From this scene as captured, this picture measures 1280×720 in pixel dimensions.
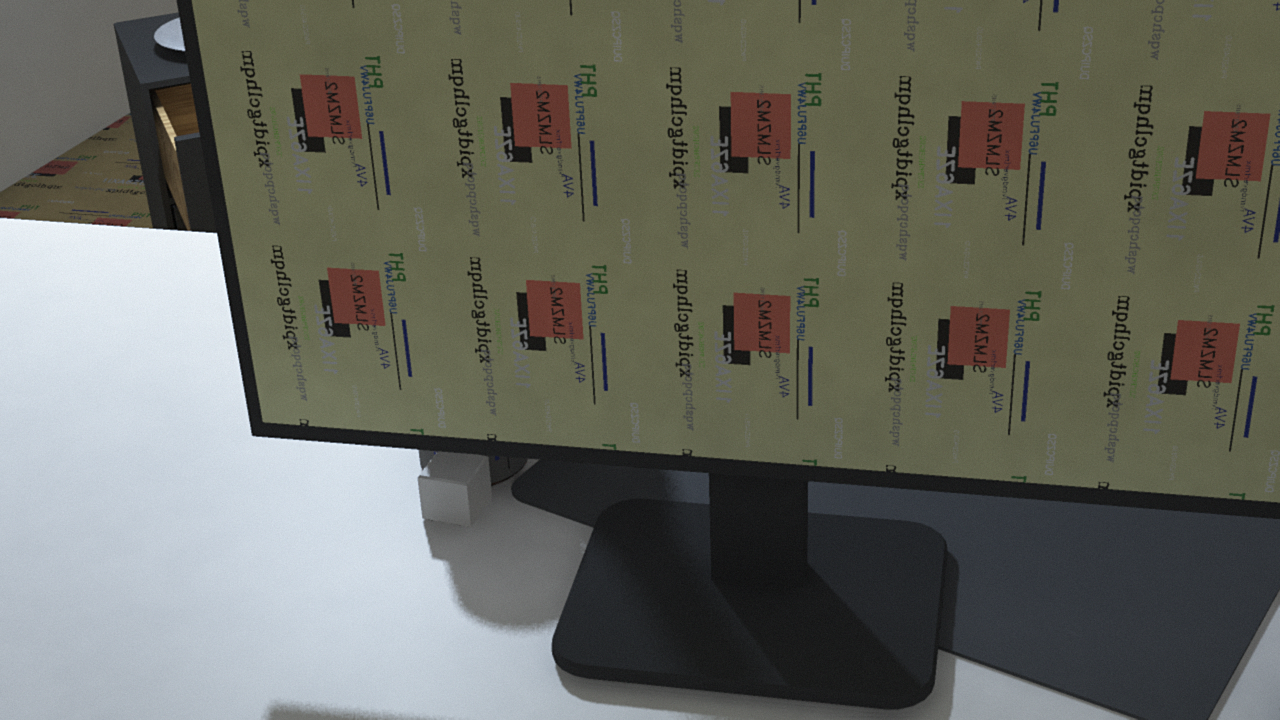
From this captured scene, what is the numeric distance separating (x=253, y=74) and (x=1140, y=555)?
23.54 inches

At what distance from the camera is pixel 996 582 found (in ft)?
3.639

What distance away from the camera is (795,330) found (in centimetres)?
99.6

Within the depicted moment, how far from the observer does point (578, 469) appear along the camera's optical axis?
1232 mm

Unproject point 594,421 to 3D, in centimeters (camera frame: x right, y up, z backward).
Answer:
(-2.6, -3.5, -105.3)

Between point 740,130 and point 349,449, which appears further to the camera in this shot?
point 349,449

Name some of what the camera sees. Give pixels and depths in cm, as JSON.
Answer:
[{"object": "cube", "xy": [455, 488], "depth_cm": 117.0}]

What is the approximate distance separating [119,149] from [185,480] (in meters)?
2.945

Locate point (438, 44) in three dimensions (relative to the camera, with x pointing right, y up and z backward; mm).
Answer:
(-104, 163, -952)

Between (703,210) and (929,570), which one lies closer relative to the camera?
(703,210)

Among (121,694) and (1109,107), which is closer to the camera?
(1109,107)

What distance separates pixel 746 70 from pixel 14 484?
2.034ft

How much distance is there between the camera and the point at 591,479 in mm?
1221

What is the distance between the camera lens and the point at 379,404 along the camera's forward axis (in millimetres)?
1077

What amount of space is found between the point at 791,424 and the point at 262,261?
0.312m

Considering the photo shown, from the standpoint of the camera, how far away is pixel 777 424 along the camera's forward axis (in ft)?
3.376

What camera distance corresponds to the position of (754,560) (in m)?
1.093

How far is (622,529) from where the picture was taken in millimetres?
1154
